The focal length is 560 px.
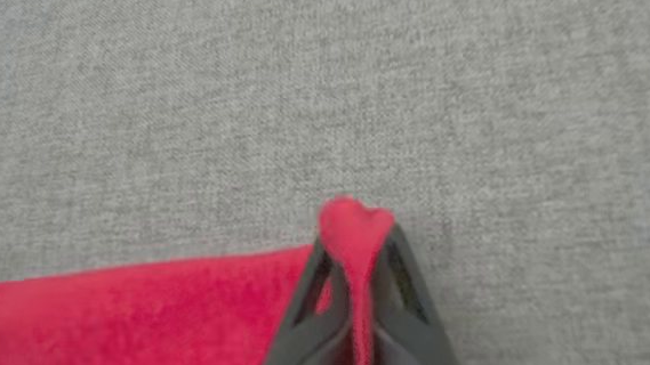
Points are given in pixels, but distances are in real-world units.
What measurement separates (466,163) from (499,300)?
26mm

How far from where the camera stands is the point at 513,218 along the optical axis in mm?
95

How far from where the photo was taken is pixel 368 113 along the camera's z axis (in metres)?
0.11

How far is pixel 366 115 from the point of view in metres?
0.11

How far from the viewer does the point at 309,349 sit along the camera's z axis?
0.243 feet

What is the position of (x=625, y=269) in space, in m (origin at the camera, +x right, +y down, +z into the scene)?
(0.047, 0.014, 0.086)

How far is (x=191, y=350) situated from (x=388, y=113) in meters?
0.06

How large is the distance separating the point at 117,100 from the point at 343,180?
0.215ft

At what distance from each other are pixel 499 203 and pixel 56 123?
0.11 meters

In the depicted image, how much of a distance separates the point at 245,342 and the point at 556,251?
0.06 metres

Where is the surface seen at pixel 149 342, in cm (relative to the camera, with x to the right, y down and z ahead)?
(-3.4, 3.1, 11.1)

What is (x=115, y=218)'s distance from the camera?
0.12 meters

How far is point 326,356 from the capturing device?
0.07 metres

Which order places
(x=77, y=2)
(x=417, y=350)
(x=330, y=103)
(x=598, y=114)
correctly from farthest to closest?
1. (x=77, y=2)
2. (x=330, y=103)
3. (x=598, y=114)
4. (x=417, y=350)

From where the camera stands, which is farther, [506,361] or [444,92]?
[444,92]

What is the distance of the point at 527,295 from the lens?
0.09m

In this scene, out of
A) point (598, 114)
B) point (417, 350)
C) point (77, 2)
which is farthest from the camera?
point (77, 2)

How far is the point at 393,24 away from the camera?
0.399 ft

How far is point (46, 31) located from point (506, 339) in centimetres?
14.8

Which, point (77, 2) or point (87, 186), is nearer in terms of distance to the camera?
point (87, 186)

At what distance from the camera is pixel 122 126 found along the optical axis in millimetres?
136

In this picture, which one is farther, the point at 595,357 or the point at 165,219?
the point at 165,219

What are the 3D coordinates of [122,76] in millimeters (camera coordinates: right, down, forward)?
(-50, -26, 144)
